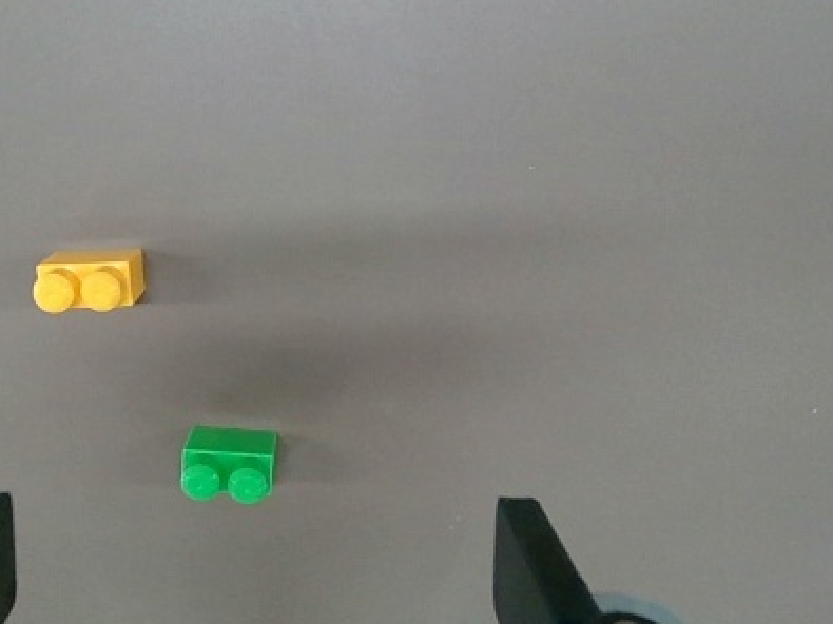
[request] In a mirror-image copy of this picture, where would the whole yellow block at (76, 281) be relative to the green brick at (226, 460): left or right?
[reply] right
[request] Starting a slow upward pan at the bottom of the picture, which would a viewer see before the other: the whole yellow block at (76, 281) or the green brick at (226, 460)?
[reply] the green brick
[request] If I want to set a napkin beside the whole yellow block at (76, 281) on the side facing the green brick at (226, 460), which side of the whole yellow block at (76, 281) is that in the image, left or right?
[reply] right
